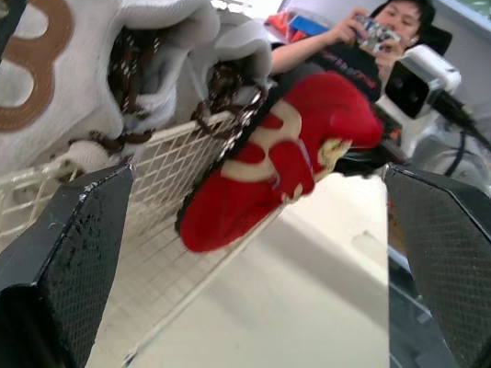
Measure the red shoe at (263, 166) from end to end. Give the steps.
Physical size: about 16.1 cm
Opposite edges: (178, 228), (362, 96)
Apparent size = sqrt((362 - 178)^2 + (228 - 96)^2) = 226 px
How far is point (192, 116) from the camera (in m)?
0.219
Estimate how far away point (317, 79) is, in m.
0.248
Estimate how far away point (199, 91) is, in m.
0.220
